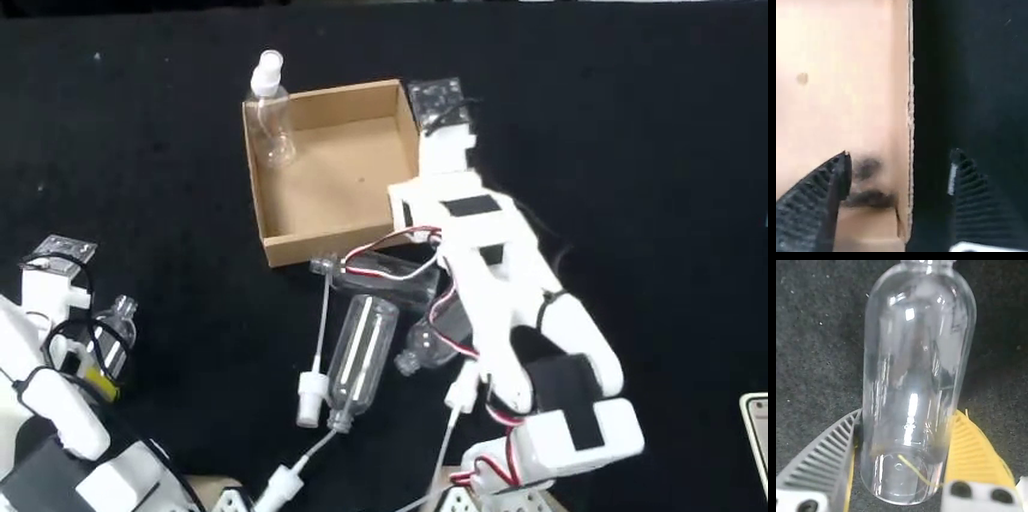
The range from the camera to the surface at (x=893, y=244) is 12.3 centimetres.
The z-distance from the camera to the surface at (x=832, y=9) is 16.7 centimetres.
Of the surface at (x=1023, y=18) and the surface at (x=977, y=240), the one sitting further away is the surface at (x=1023, y=18).
The distance between the camera and the surface at (x=806, y=114) comes out to 16.1 centimetres.
The estimated depth of the surface at (x=932, y=129) from the camera is 16.4 centimetres.
From where the picture was taken, the surface at (x=1004, y=169) is about 16.3 centimetres away.
The straight-line distance between the surface at (x=977, y=240) and the surface at (x=1004, y=169) is 8.2 centimetres.
